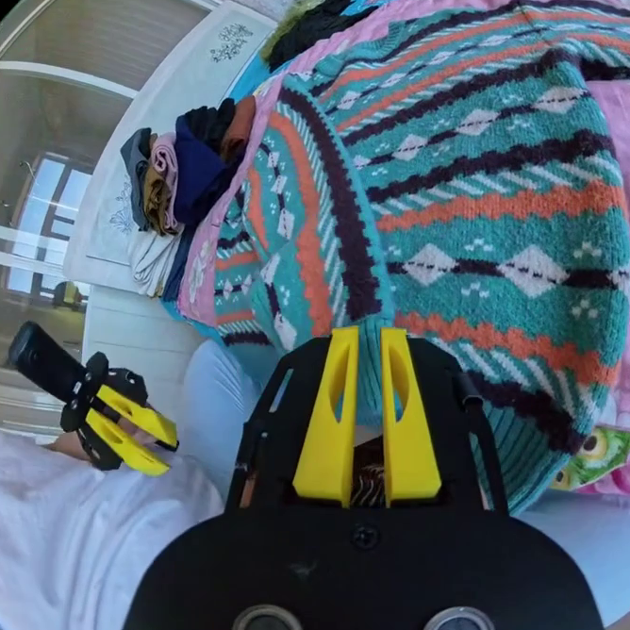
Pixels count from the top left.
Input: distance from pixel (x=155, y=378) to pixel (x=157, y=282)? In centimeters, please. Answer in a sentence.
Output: It comes to 66.9 cm.
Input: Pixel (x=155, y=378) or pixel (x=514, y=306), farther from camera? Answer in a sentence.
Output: Pixel (x=155, y=378) lies farther out.
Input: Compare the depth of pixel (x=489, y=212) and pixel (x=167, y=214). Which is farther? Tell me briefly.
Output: Looks like pixel (x=167, y=214).
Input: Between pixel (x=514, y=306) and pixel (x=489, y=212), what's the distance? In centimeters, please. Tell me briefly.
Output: Approximately 5.9 cm.
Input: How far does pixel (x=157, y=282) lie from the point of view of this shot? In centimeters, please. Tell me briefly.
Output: Maybe 75.6 cm.
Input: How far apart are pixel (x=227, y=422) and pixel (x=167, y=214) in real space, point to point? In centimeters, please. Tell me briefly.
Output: ~50.1 cm
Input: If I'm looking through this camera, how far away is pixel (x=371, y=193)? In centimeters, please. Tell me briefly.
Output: Looks like 21.4 cm.
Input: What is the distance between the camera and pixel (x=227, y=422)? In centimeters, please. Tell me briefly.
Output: Around 40.8 cm.
